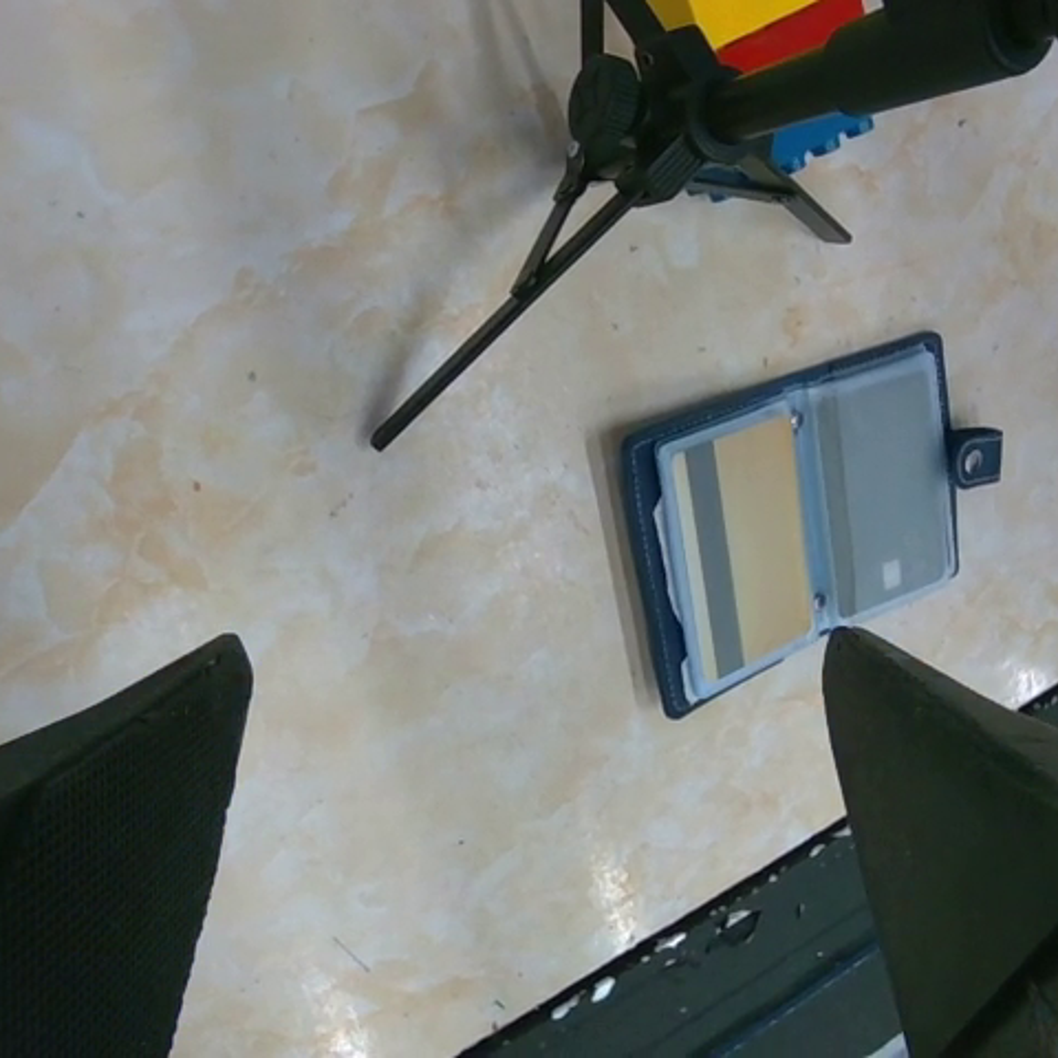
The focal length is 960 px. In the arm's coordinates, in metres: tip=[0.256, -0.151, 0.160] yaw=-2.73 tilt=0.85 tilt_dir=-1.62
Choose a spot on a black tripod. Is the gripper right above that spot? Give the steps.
Black tripod: pixel (673, 122)
Where the gripper would land: (317, 534)
Gap right in the image: about 0.071 m
Gap up in the image: about 0.107 m
Image right, in the arm's axes = (cos(yaw), sin(yaw)) = (cos(-2.73), sin(-2.73)) = (-0.916, -0.400)
Image up, in the arm's axes = (-sin(yaw), cos(yaw)) = (0.400, -0.916)
Move = gap right * image right + gap up * image up = 0.071 * (-0.916, -0.400) + 0.107 * (0.400, -0.916) = (-0.022, -0.126) m
Goal = tip + move = (0.256, -0.151) + (-0.022, -0.126) = (0.234, -0.277) m
Length of the move = sqrt((-0.022)^2 + (-0.126)^2) = 0.128 m
Lined up (within 0.02 m)? 0.128 >= 0.02, so no
